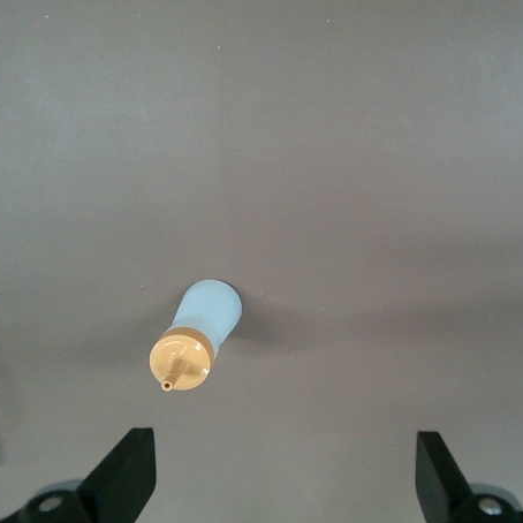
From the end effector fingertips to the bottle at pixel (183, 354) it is 9.4 inches.
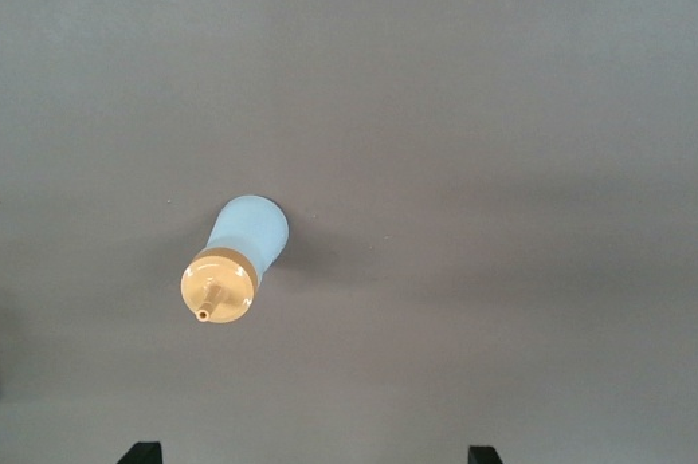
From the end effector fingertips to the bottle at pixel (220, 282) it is 8.9 inches.
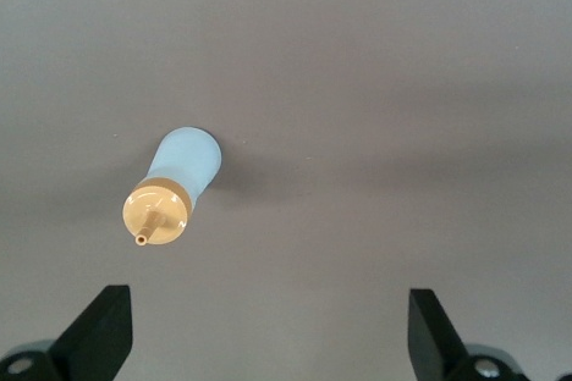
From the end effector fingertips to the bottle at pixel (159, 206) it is 9.5 inches.
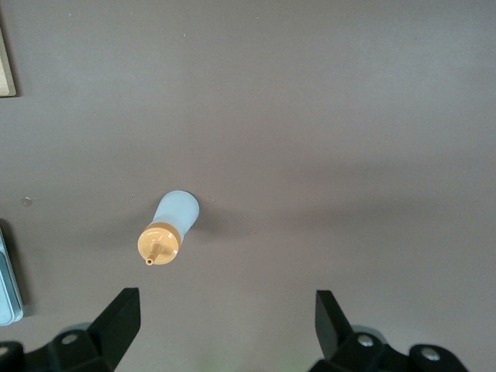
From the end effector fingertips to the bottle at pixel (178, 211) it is 12.3 inches.
